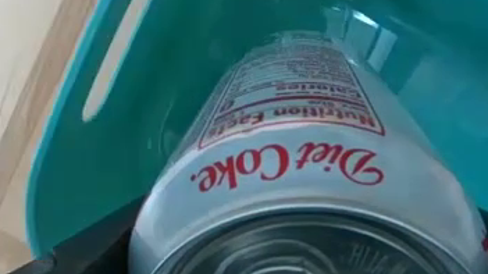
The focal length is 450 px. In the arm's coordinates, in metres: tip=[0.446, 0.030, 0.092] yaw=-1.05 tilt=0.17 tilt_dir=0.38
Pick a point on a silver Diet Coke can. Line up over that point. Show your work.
Silver Diet Coke can: at (316, 231)
Where the gripper would land: (298, 215)
Offset right in the image ≈ -0.002 m
Offset up in the image ≈ 0.014 m (as if seen from straight overhead; perspective puts the point's pixel below the landing spot)
Image right, in the arm's axes = (cos(yaw), sin(yaw)) = (cos(-1.05), sin(-1.05)) = (0.498, -0.867)
Image up, in the arm's axes = (-sin(yaw), cos(yaw)) = (0.867, 0.498)
Move = offset right · image right + offset up · image up = -0.002 · (0.498, -0.867) + 0.014 · (0.867, 0.498) = (0.011, 0.009) m
New position = tip + move = (0.446, 0.030) + (0.011, 0.009) = (0.457, 0.039) m
Length of the move = √(0.011² + 0.009²) = 0.014 m
Lined up before moving (within 0.02 m)? 0.014 < 0.02, so yes
